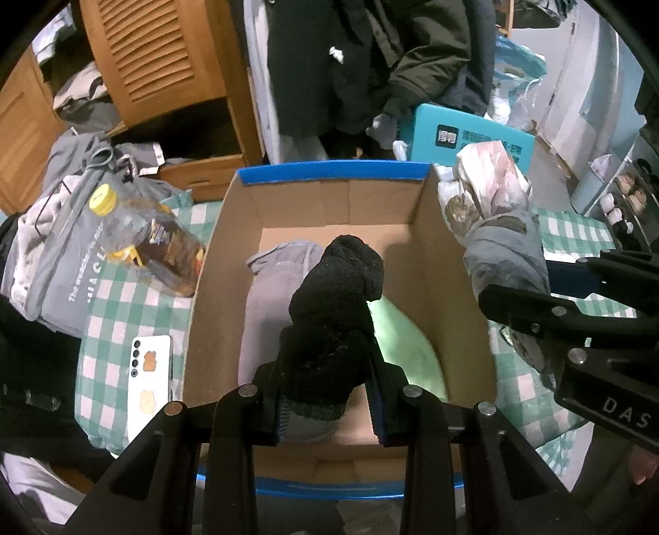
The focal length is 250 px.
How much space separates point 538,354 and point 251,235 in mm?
311

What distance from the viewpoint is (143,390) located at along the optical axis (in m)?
0.242

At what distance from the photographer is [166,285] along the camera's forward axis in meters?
0.260

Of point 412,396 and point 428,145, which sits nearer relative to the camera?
point 412,396

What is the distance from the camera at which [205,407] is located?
0.071m

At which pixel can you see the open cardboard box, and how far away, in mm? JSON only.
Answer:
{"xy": [449, 288], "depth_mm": 223}

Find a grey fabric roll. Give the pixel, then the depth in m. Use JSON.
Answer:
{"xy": [268, 313], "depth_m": 0.236}

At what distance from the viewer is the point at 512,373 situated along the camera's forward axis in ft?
0.789

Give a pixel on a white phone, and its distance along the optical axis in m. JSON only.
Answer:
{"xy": [148, 387], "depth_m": 0.246}

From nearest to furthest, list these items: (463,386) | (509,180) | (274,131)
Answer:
1. (509,180)
2. (463,386)
3. (274,131)

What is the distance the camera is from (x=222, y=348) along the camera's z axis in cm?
21.9

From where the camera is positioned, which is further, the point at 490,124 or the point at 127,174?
the point at 127,174

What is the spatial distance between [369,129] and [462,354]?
60.7 cm

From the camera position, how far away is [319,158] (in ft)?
2.508

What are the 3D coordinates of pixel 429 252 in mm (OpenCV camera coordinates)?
(118, -28, 277)

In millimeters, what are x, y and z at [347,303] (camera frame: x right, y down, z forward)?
(8, 11, 102)

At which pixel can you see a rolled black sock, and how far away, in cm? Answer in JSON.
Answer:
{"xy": [334, 325], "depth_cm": 9.2}

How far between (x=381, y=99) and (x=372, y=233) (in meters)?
0.390

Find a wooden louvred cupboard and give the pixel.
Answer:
[157, 54]

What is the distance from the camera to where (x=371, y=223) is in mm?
340

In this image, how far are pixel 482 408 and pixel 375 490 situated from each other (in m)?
0.112

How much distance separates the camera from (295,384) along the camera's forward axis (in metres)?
0.070

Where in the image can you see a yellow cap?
[103, 199]
